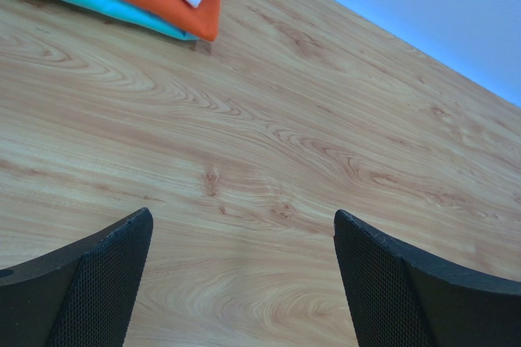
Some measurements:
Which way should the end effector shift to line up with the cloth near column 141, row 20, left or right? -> left
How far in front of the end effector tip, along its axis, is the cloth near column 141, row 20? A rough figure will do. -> 10 in
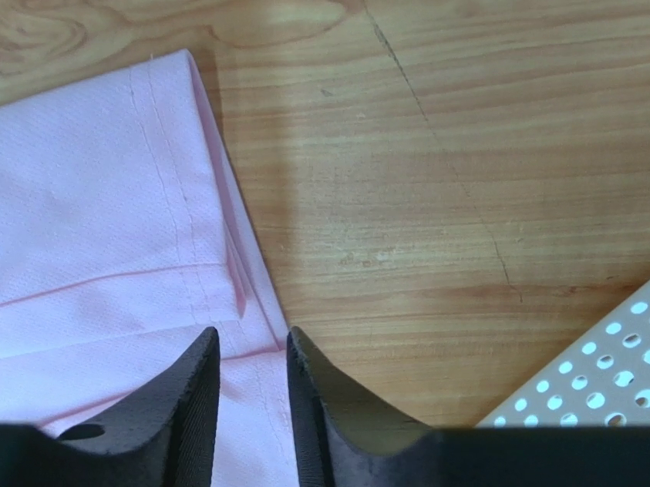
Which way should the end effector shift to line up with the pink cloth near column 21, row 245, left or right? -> left
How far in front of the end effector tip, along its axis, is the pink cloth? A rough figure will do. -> 2 in
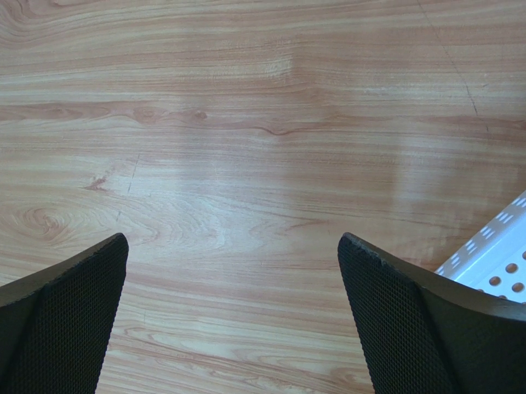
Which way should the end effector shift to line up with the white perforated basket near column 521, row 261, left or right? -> right
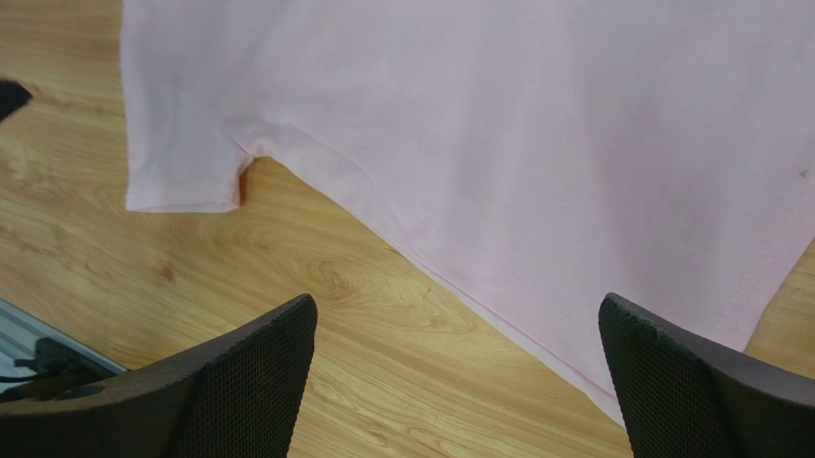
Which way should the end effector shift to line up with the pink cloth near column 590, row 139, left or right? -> right
